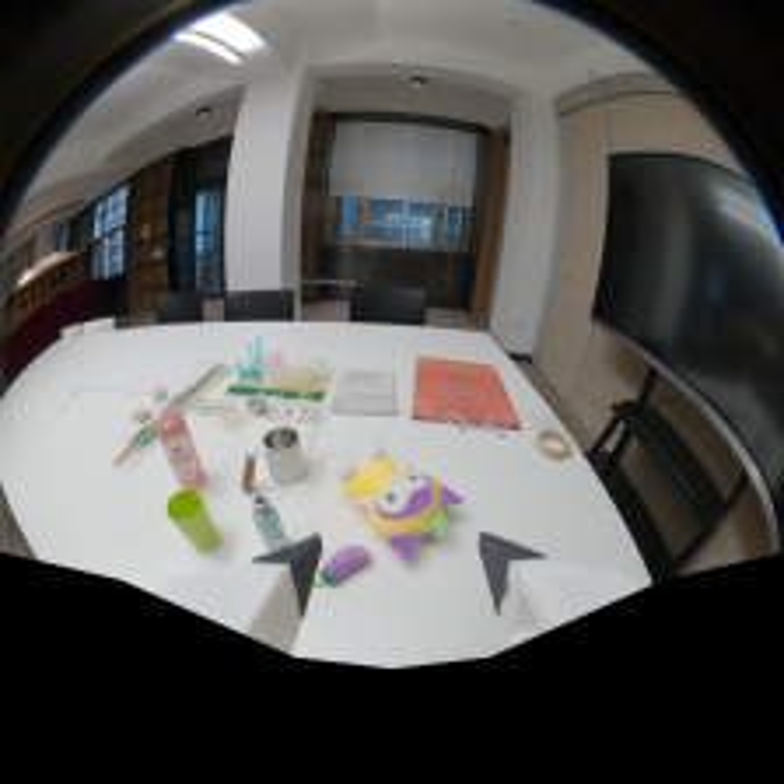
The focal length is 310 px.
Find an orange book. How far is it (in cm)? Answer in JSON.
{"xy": [467, 393], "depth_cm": 89.1}
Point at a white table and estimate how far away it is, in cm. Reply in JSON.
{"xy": [561, 509], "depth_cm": 53.0}
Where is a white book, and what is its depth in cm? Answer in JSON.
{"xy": [365, 390], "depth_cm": 86.6}
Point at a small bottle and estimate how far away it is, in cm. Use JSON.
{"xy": [267, 519], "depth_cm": 38.0}
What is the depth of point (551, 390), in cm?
260.4
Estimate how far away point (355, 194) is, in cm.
413.0
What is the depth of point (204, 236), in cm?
426.3
